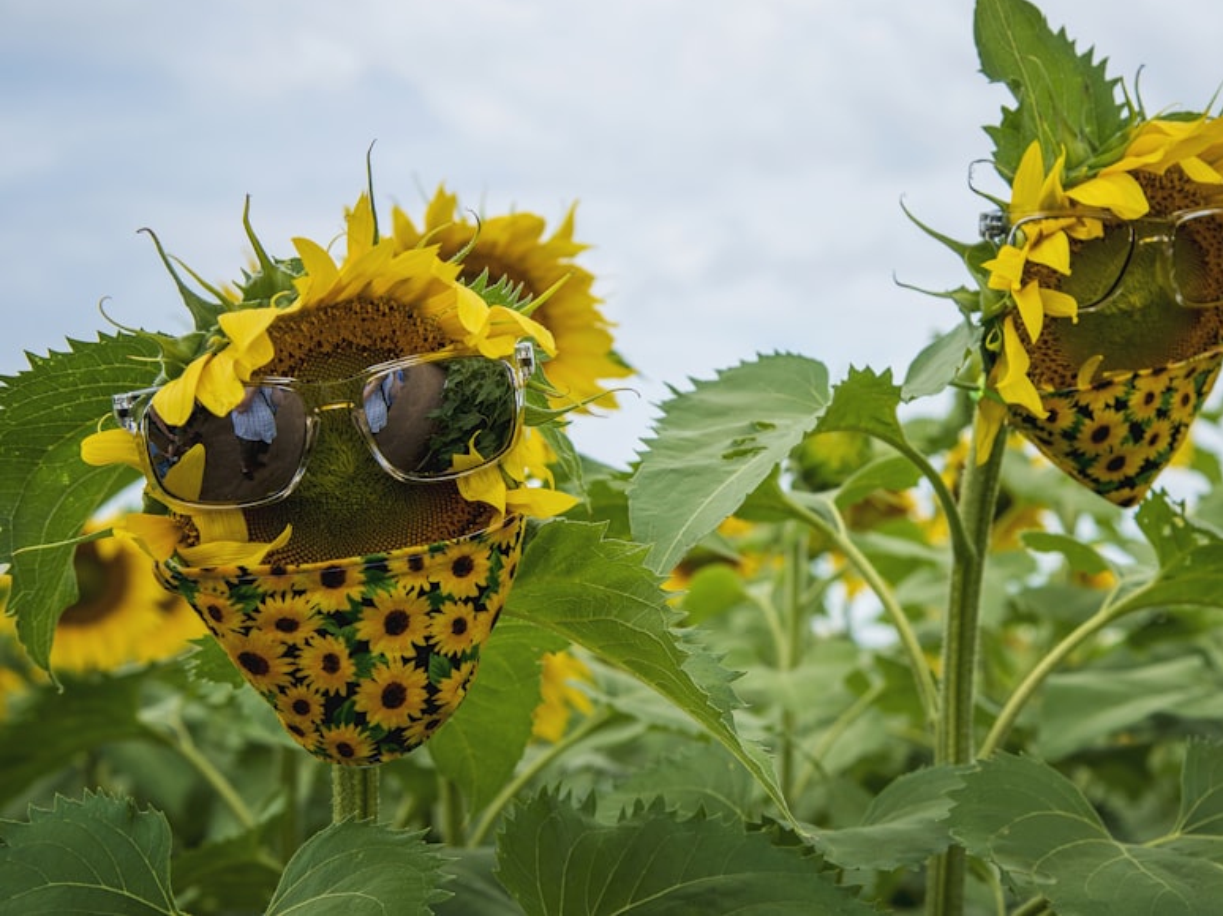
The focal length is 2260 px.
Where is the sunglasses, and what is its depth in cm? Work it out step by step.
Location: (380, 405)
Edge pixels: (149, 455), (522, 398)
Size in the image = sqrt((522 - 149)^2 + (455 - 398)^2) = 377 px
Real size: about 13.6 cm
Depth = focal length * real size / size in the image = 2260 * 13.6 / 377 = 81.5 cm
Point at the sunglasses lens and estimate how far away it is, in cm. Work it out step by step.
Location: (229, 449)
Edge pixels: (152, 468), (305, 430)
Size in the image = sqrt((305 - 152)^2 + (468 - 430)^2) = 158 px
Real size: about 5.6 cm
Depth = focal length * real size / size in the image = 2260 * 5.6 / 158 = 80.1 cm
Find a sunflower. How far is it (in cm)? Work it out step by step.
Location: (329, 348)
Edge pixels: (130, 533), (509, 305)
Size in the image = sqrt((509 - 130)^2 + (533 - 305)^2) = 442 px
Real size: about 16.3 cm
Depth = focal length * real size / size in the image = 2260 * 16.3 / 442 = 83.3 cm
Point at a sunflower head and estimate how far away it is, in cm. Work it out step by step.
Location: (353, 514)
Edge pixels: (338, 760), (362, 201)
Size in the image = sqrt((362 - 338)^2 + (760 - 201)^2) = 560 px
Real size: about 20.5 cm
Depth = focal length * real size / size in the image = 2260 * 20.5 / 560 = 82.7 cm
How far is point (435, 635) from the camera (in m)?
0.848
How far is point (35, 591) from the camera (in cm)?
93.8
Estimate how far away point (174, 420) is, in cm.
79.6
